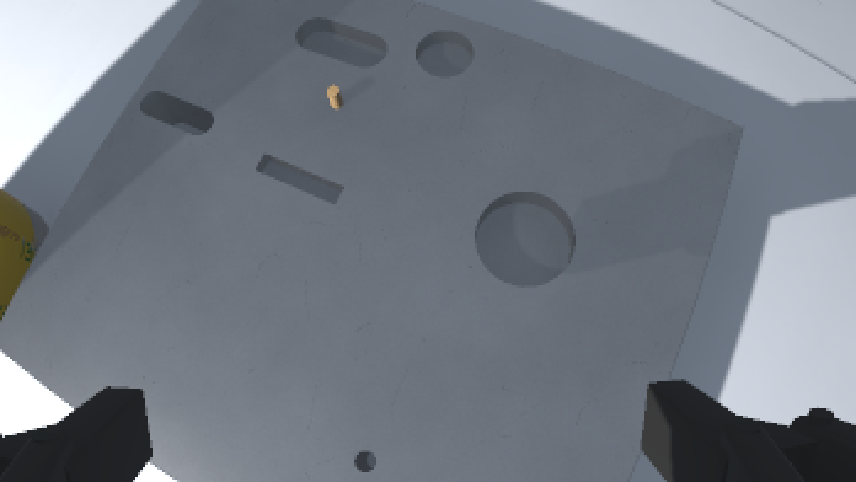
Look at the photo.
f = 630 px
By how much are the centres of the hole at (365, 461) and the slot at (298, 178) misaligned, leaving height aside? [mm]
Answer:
93 mm
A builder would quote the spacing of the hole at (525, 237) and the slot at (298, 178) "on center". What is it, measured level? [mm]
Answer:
76 mm
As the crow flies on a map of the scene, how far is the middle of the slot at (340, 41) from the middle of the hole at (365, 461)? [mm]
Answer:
145 mm
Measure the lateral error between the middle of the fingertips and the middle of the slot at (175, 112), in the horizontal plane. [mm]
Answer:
142 mm
